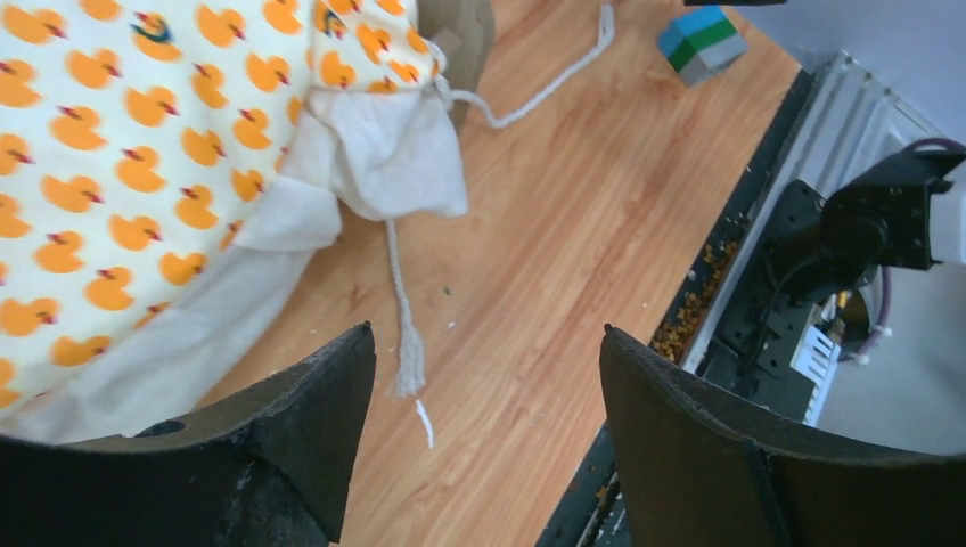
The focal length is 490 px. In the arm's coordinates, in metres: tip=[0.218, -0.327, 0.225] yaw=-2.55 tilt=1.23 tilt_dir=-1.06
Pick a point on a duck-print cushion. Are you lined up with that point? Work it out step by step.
Duck-print cushion: pixel (152, 88)
Where the gripper would land, going straight down: (421, 399)
Error right in the image ≈ -0.121 m
Error up in the image ≈ 0.091 m
Image right, in the arm's axes = (cos(yaw), sin(yaw)) = (cos(-2.55), sin(-2.55)) = (-0.830, -0.558)
Image up, in the arm's axes = (-sin(yaw), cos(yaw)) = (0.558, -0.830)
Move = error right * image right + error up * image up = -0.121 * (-0.830, -0.558) + 0.091 * (0.558, -0.830) = (0.151, -0.008) m
New position = tip + move = (0.218, -0.327) + (0.151, -0.008) = (0.369, -0.335) m
Distance to move = sqrt(0.151^2 + (-0.008)^2) = 0.151 m
Lined up (within 0.02 m)? 0.151 >= 0.02, so no
